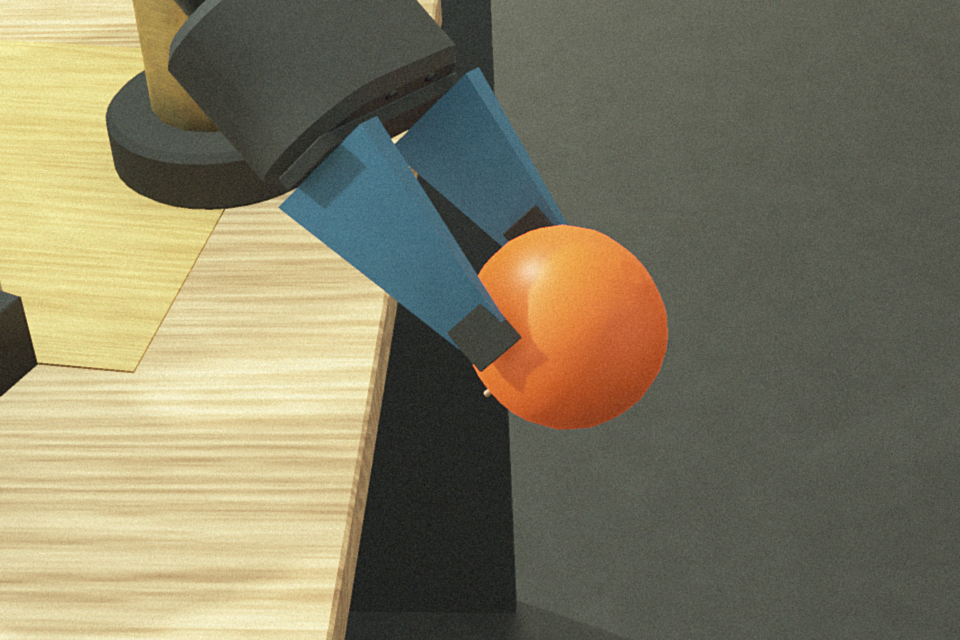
> Tell which is farther away: the spot at (487, 177) or the spot at (420, 506). Use a full sentence.
Of the spot at (487, 177) and the spot at (420, 506), the one sitting further away is the spot at (420, 506).
> Please compute the straight-line distance between the spot at (619, 29) and the spot at (820, 78). A rough figure will do. Use a full sentence.
The spot at (619, 29) and the spot at (820, 78) sit about 0.38 m from each other.
> Please determine whether the spot at (147, 160) is closer to the camera than the spot at (202, 539).
No
> How far away from the viewer does the spot at (820, 78) sit? A rough figure will do. Use a full sentence.
By my estimate, the spot at (820, 78) is 2.86 m from the camera.
> Please tell me the depth of the spot at (41, 246) as seen from the camera. A rough figure will do. Use a full sentence.
The range from the camera to the spot at (41, 246) is 0.91 m.
